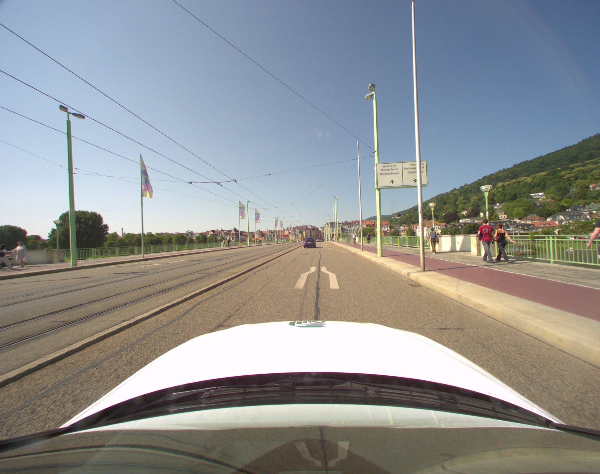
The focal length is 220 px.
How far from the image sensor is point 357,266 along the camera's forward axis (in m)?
11.7

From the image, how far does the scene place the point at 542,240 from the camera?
8.44m

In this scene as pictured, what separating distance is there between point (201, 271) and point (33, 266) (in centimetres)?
1465

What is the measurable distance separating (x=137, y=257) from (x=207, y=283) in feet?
69.7

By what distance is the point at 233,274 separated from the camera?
8937 millimetres

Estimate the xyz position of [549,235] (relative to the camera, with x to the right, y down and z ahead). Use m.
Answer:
(8.94, -0.02, 8.18)

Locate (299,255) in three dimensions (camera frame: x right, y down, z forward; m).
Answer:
(-0.36, 1.65, 18.89)

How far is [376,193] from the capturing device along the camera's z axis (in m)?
14.3

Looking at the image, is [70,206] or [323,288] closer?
[323,288]

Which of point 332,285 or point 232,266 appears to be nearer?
point 332,285

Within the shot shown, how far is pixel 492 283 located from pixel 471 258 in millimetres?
5824

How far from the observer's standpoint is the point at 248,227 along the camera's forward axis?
53965mm

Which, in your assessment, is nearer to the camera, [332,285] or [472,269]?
[332,285]

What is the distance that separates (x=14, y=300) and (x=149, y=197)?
18460mm

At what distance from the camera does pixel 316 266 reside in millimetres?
11599

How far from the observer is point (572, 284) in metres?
5.26

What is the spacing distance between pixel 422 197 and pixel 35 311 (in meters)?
11.2

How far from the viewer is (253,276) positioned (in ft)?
29.1

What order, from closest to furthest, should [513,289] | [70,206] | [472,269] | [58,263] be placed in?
[513,289]
[472,269]
[70,206]
[58,263]

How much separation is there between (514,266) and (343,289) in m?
6.48

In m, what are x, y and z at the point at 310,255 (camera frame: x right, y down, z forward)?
(0.52, 1.63, 18.92)

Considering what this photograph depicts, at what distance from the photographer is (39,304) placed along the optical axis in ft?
17.6

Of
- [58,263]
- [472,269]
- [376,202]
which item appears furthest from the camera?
[58,263]
